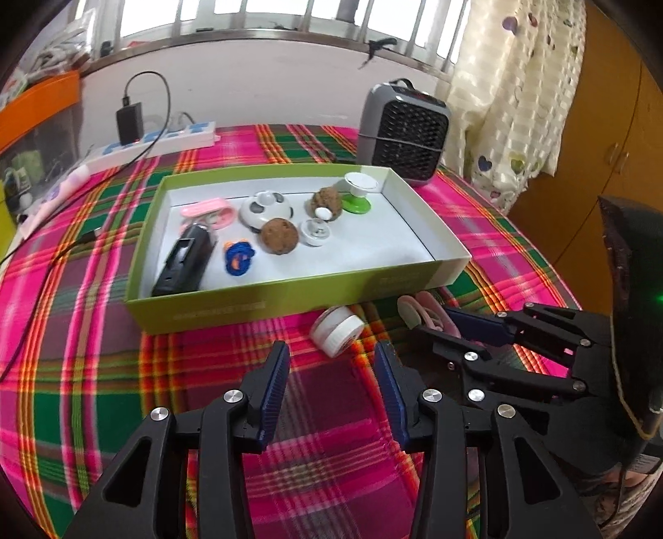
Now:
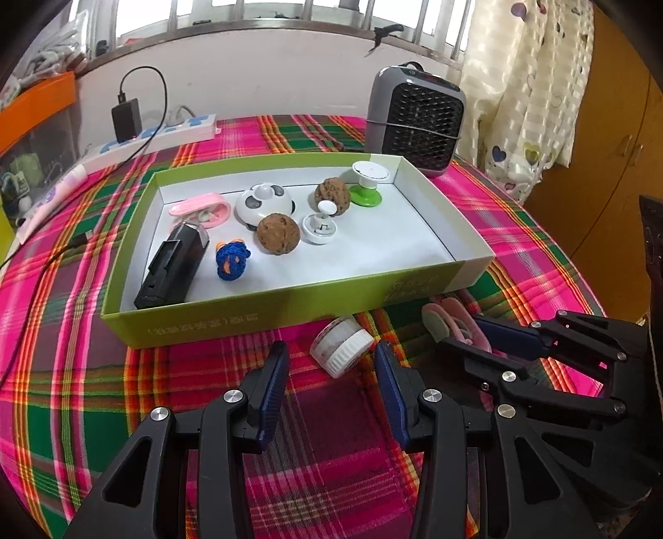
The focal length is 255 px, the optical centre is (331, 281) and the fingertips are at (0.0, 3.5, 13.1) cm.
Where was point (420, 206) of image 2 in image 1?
[405, 213]
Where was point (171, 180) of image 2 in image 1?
[180, 184]
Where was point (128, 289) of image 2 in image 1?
[145, 280]
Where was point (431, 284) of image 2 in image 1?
[413, 280]
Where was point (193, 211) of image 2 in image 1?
[202, 213]
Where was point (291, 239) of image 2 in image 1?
[292, 241]
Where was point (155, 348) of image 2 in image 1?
[169, 334]
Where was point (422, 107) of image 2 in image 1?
[410, 122]
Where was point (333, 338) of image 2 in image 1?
[329, 322]
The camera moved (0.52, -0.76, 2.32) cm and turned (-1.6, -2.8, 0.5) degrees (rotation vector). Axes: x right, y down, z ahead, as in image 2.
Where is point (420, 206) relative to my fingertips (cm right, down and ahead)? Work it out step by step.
Match in image 1: (405, 213)
Lens distortion: small
With the camera's turn undone = (405, 213) rotated by (1.6, 2.8, -0.5) degrees = (419, 203)
Shift in y = 203 - 206 = -3 px, too small to triangulate
Estimated depth ≈ 22.2 cm
Right of the camera ≈ 8.4 cm
Down from the camera ≈ -7.1 cm
From the fingertips = (right, down, depth) - fingertips = (8.4, -7.1, 22.2) - (0.0, 3.5, 13.1) = (8.4, -10.6, 9.1) cm
If I closed now, would that point be between the fingertips? no
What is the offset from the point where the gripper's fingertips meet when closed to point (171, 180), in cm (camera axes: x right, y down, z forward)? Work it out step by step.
Match in image 1: (180, 184)
Lens distortion: too large to triangulate
Estimated depth ≈ 17.5 cm
Right of the camera ≈ -13.7 cm
Down from the camera ≈ -8.7 cm
From the fingertips = (right, down, depth) - fingertips = (-13.7, -8.7, 17.5) - (0.0, 3.5, 13.1) = (-13.7, -12.2, 4.4) cm
If I closed now, would that point be between the fingertips? no
